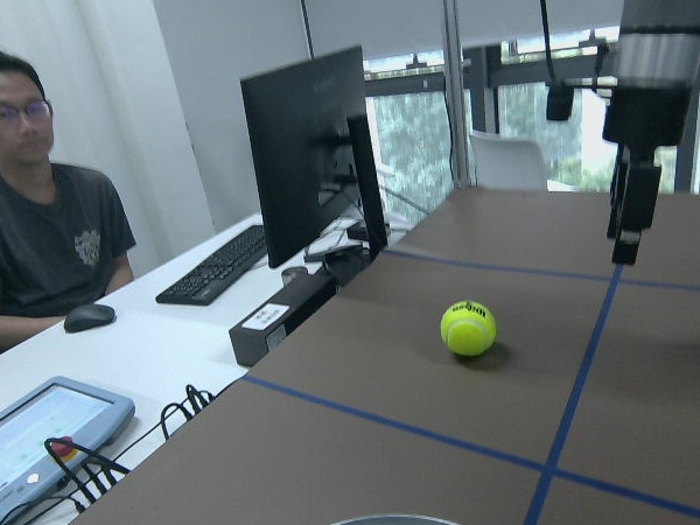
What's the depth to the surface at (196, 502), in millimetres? 531 mm.
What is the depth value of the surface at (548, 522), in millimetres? 458 mm.
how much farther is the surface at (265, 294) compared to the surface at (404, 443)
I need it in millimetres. 590 mm.
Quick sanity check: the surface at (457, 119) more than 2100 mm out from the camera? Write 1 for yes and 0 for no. 0
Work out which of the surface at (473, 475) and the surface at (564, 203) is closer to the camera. The surface at (473, 475).
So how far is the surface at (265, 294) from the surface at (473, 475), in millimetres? 719 mm.
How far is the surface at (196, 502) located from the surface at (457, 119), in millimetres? 965 mm.
